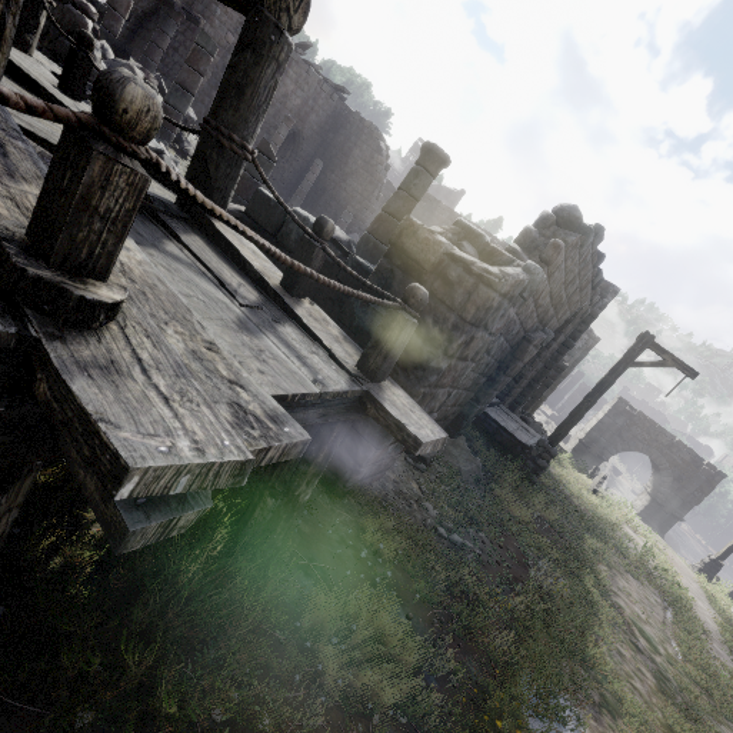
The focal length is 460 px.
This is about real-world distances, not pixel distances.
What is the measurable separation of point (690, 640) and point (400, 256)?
9808 mm

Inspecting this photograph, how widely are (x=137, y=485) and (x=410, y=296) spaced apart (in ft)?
8.05

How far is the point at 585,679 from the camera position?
200 inches

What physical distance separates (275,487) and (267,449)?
179 centimetres

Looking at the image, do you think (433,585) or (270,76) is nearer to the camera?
(270,76)

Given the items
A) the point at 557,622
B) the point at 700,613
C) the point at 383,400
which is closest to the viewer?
the point at 383,400

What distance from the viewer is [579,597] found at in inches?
270

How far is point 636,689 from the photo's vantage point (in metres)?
5.67

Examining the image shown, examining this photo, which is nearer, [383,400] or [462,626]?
[383,400]

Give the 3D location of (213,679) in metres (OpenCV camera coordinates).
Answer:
(-0.96, 1.97, 2.83)

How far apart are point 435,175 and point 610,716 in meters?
8.55

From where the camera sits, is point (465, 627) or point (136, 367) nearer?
point (136, 367)

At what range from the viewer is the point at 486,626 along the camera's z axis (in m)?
5.14

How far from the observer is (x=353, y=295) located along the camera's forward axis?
9.65 ft

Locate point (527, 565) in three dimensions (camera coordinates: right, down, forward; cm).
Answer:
(268, 330, 735)

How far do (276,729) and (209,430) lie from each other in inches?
90.2

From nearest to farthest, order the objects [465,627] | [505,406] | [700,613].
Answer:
[465,627] < [700,613] < [505,406]

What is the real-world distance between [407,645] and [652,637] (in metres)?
6.36

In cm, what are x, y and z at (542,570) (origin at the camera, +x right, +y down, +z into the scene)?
(280, 326, 703)

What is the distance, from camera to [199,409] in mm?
1674

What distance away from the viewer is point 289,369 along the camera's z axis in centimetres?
291

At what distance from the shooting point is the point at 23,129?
3047 millimetres

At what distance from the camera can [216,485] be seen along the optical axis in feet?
5.15
